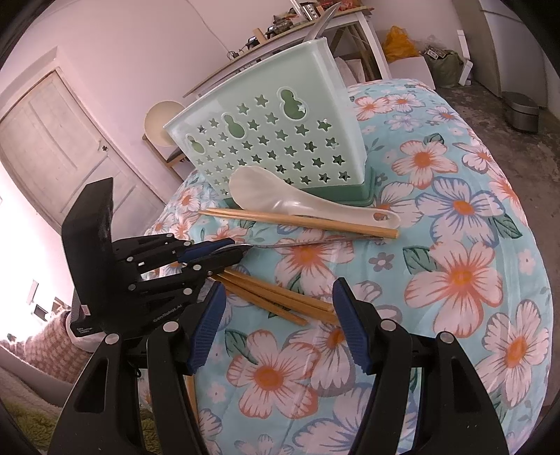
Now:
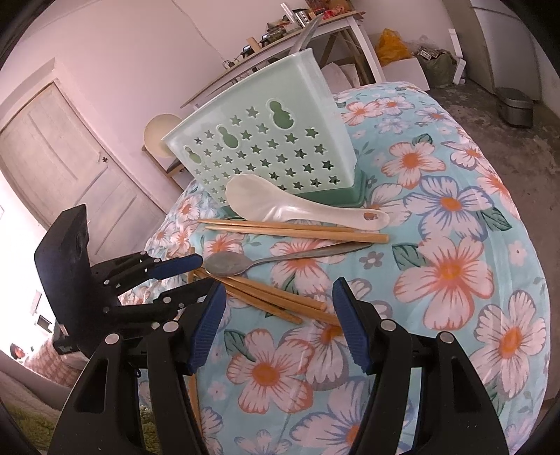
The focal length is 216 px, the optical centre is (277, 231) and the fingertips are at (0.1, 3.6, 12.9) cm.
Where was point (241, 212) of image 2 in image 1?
[244, 205]
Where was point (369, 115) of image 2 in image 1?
[378, 111]
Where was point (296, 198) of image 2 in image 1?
[303, 193]
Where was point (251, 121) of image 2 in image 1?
[259, 110]
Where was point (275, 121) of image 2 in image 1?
[286, 111]
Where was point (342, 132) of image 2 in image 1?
[355, 126]
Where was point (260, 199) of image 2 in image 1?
[265, 193]
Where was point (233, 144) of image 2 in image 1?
[239, 134]
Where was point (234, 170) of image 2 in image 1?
[238, 161]
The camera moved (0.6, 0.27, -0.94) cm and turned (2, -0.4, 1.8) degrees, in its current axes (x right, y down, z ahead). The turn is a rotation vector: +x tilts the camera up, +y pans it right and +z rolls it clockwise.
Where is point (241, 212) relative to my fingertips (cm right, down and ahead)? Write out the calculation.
Same point in image 1: (244, 205)
Lens distortion: small
Without the rotation = (244, 205) rotated by (-2, 0.4, -1.8) degrees = (245, 214)
Disparity in x = 245 - 241 = 4 px, too small to triangulate
Estimated depth ~ 23.9 cm
Right of the camera = (x - centre x) * depth / focal length = (241 - 277) * 23.9 / 216 = -4.0 cm
Down from the camera = (y - centre y) * depth / focal length = (212 - 231) * 23.9 / 216 = -2.1 cm
From the fingertips = (right, down, depth) - fingertips = (-4.0, -2.1, 23.9) - (0.1, 3.6, 12.9) = (-4.1, -5.7, 11.0) cm
Is that point where the fingertips would close? no
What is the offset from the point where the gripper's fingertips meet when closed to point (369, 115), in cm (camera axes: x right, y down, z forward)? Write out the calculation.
Same point in image 1: (378, 111)
Lens distortion: too large to triangulate
Estimated depth ~ 25.3 cm
Right of the camera ~ 13.0 cm
Down from the camera ~ -16.4 cm
From the fingertips = (right, down, depth) - fingertips = (13.0, -16.4, 25.3) - (0.1, 3.6, 12.9) = (12.9, -20.0, 12.4) cm
Is that point where the fingertips would close? no
